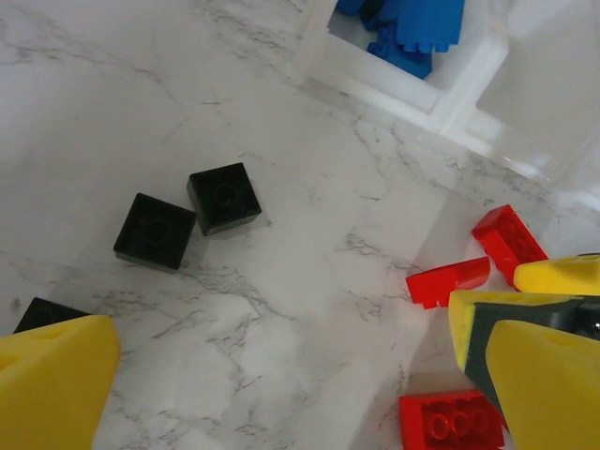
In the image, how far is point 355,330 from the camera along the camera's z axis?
0.771 ft

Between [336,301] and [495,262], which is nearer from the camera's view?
[336,301]

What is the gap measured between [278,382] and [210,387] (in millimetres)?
38

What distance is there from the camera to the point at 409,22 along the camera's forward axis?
0.256m

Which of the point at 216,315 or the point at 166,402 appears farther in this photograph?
the point at 216,315

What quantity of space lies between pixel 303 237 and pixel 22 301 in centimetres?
15.2

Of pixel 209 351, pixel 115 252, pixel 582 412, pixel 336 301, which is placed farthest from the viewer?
pixel 336 301

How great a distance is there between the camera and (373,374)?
232mm

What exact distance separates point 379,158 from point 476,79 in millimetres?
85

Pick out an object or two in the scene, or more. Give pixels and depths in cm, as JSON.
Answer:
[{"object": "desk", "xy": [282, 356], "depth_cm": 21.3}]

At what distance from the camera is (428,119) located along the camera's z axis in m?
0.267

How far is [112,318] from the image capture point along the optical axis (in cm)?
18.5

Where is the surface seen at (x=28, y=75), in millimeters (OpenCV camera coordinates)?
(-149, -82, 201)

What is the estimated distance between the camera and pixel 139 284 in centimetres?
19.4

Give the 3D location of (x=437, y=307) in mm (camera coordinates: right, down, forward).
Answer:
(100, 61, 265)

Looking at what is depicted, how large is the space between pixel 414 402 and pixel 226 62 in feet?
0.824

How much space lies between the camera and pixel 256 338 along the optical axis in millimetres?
210

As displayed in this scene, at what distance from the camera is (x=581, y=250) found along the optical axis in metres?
0.349
